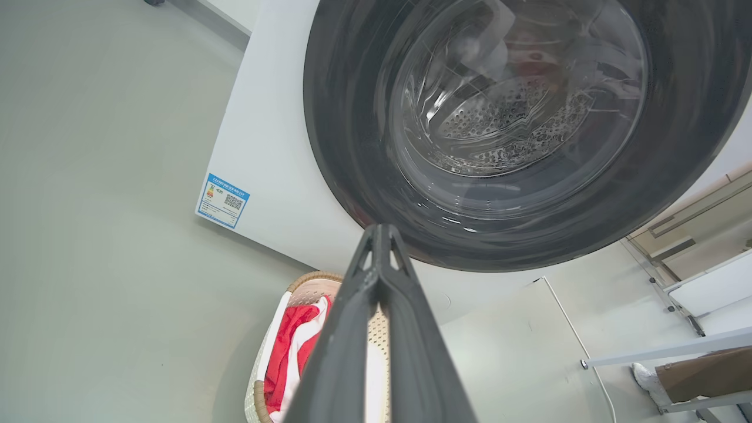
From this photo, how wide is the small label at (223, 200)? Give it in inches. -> It measures about 2.9 inches.
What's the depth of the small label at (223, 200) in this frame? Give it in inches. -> Looks like 19.8 inches.
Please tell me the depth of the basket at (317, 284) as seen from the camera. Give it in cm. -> The depth is 46.7 centimetres.
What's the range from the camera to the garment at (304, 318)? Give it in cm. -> Depth: 45.2 centimetres.
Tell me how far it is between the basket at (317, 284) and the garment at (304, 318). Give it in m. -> Straight line: 0.056 metres.
